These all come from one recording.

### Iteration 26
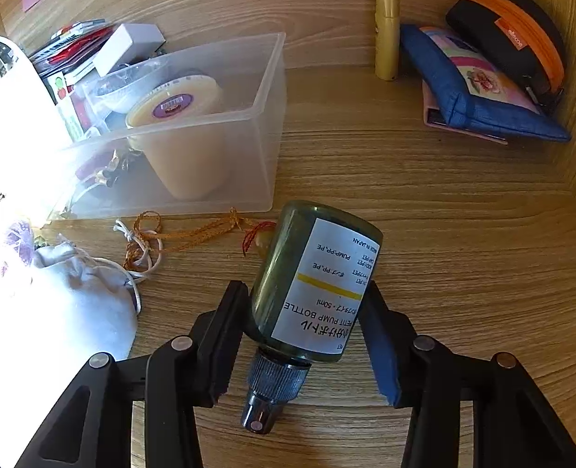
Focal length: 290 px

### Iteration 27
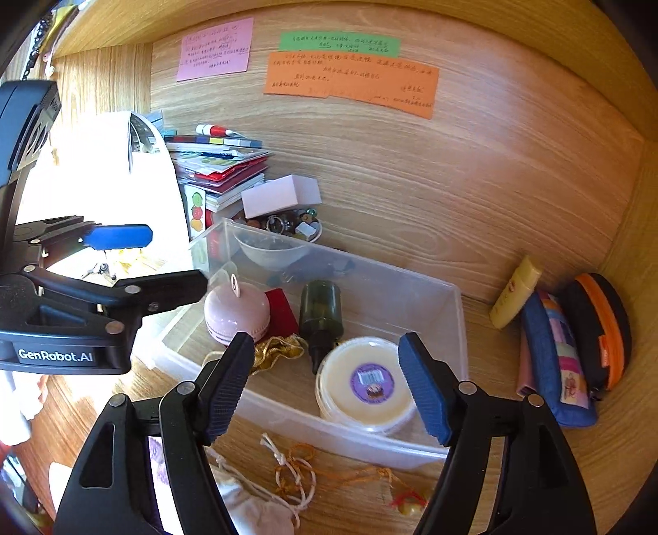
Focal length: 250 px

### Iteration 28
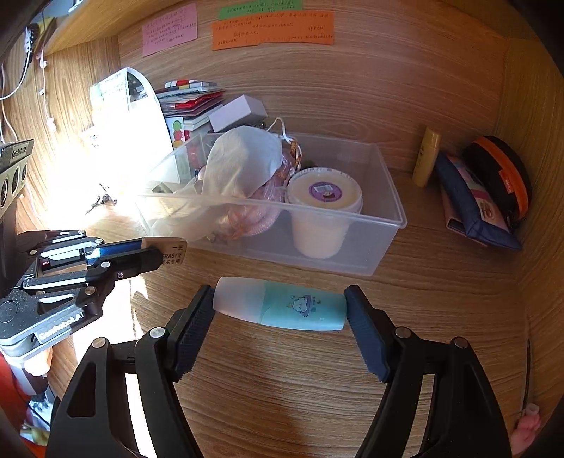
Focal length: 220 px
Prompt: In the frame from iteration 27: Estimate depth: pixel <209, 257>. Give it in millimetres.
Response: 248

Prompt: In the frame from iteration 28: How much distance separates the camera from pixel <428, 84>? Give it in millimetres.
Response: 221

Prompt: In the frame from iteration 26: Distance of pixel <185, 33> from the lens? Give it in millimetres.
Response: 289

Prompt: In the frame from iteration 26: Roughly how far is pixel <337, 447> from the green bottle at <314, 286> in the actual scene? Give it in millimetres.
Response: 75

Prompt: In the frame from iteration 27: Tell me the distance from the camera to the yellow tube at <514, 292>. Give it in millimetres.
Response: 243

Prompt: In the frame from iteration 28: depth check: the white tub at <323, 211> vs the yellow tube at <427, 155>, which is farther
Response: yellow tube

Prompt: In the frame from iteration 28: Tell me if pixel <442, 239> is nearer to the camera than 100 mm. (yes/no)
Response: no

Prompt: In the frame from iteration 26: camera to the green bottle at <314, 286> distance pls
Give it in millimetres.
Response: 86

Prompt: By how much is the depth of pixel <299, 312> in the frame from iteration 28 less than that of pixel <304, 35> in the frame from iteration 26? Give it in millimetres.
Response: 185

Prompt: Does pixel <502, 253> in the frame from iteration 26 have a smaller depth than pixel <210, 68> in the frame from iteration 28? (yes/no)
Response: yes

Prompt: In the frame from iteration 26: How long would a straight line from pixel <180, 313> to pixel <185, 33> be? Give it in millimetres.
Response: 345

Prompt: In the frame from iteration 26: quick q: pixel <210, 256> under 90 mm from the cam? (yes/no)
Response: no

